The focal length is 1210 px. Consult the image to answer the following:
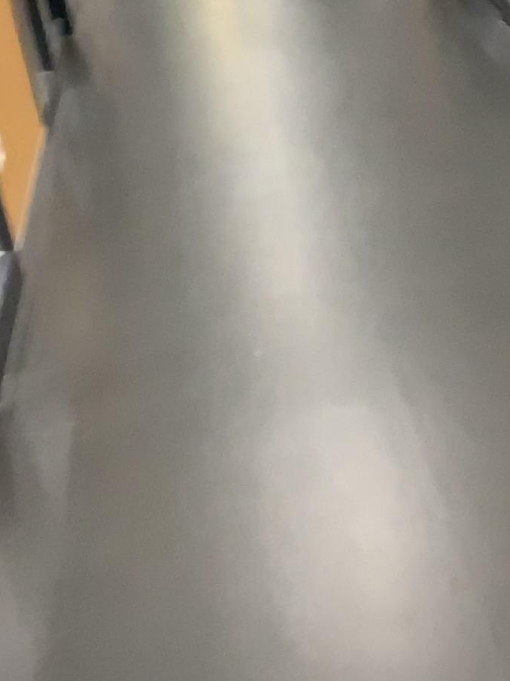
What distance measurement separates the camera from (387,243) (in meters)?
3.14

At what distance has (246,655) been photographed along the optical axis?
1.96m

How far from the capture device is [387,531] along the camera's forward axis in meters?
2.16

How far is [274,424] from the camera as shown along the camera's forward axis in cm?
252

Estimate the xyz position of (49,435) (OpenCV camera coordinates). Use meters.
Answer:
(-0.44, 0.20, 2.63)

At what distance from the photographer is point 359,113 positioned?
13.2ft

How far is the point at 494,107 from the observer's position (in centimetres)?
390

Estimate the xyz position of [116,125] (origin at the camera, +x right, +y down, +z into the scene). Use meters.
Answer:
(-0.49, -0.77, 4.30)

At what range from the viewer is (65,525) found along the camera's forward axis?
7.67ft

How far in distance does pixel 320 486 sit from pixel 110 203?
1.64 m

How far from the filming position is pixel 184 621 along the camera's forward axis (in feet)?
6.74

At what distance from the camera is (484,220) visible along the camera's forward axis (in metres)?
3.18

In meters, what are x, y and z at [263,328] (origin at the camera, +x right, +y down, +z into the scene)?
(0.02, -0.03, 2.87)
